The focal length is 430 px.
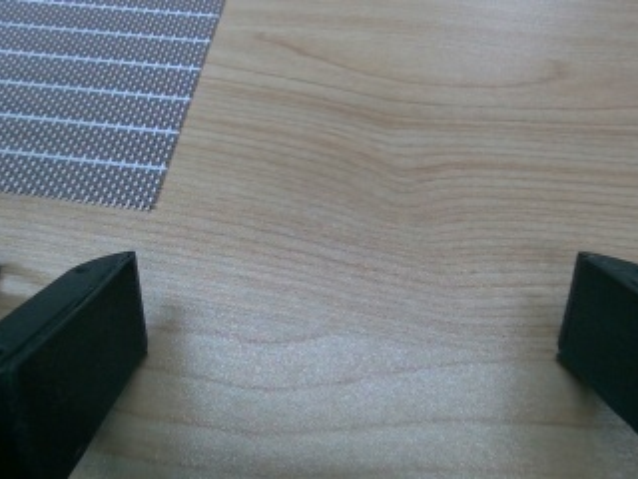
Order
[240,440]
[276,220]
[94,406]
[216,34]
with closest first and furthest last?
[94,406] → [240,440] → [276,220] → [216,34]

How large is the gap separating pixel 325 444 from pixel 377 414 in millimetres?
12

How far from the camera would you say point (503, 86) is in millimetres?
133

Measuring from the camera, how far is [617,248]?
0.109 meters

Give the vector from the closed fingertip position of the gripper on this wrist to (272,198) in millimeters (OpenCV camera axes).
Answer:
(-20, -17, 2)

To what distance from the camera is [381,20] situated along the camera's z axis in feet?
0.478

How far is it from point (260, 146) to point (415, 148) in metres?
0.044

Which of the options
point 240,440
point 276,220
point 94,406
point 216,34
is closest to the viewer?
point 94,406

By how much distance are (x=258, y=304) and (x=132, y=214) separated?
0.042 meters

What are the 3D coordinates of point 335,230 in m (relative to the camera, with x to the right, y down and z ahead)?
(0.004, -0.002, 0.110)

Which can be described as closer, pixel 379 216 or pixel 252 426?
pixel 252 426

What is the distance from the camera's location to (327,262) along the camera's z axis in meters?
0.106

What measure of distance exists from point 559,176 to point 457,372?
0.063 meters

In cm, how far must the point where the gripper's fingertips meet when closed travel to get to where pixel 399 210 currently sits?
1.9

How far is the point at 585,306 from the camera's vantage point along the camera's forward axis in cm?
7.9

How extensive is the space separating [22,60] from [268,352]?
0.123 metres

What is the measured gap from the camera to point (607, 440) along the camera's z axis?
89mm

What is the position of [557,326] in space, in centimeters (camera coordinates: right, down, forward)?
(5.5, 2.0, 10.0)

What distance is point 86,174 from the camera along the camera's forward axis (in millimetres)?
116

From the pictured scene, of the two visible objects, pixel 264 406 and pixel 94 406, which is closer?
pixel 94 406

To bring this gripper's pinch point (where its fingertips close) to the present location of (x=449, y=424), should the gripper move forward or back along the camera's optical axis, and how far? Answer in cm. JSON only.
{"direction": "back", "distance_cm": 2.2}

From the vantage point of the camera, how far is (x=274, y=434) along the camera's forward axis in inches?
3.51

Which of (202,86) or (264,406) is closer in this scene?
(264,406)

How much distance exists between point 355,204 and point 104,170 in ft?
0.226

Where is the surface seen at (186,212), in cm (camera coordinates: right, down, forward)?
(-3.4, -0.7, 11.2)

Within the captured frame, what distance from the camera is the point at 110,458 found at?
86 millimetres

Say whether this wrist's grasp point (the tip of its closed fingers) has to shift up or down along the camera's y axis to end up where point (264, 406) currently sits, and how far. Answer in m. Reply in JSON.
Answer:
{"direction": "down", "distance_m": 0.029}
